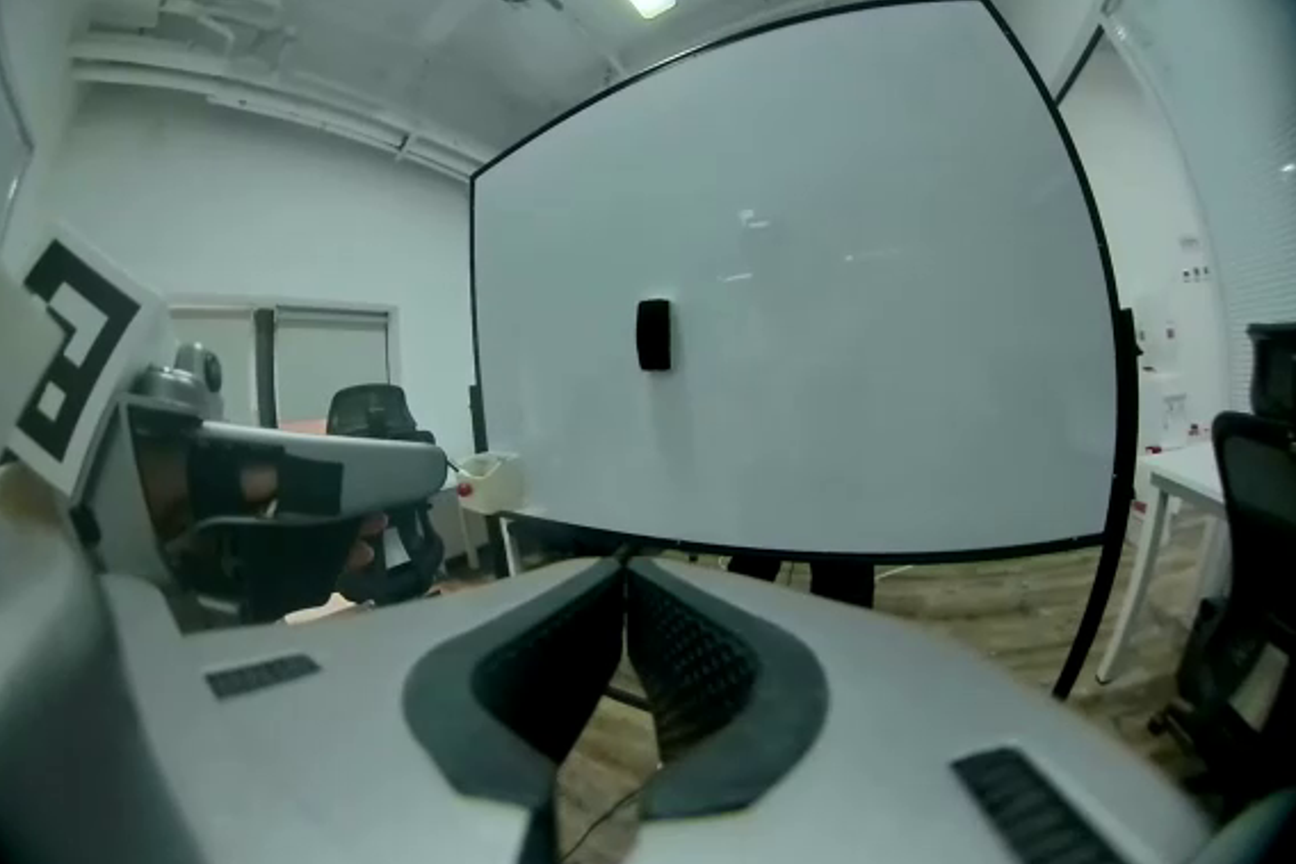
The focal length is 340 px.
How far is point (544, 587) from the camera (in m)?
0.086
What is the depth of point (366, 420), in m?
1.093
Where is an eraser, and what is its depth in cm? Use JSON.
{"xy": [653, 336], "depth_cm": 51.4}
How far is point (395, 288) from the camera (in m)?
2.004
